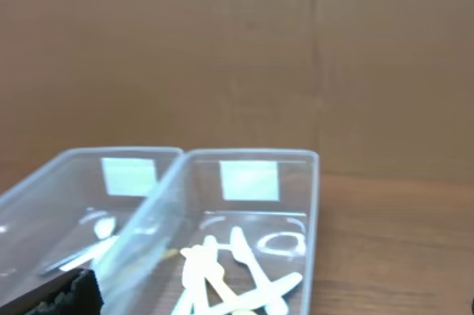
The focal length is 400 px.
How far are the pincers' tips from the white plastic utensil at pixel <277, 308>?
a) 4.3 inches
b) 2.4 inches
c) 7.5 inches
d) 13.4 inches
d)
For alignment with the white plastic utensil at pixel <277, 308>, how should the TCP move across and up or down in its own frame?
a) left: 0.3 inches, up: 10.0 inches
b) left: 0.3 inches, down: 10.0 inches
b)
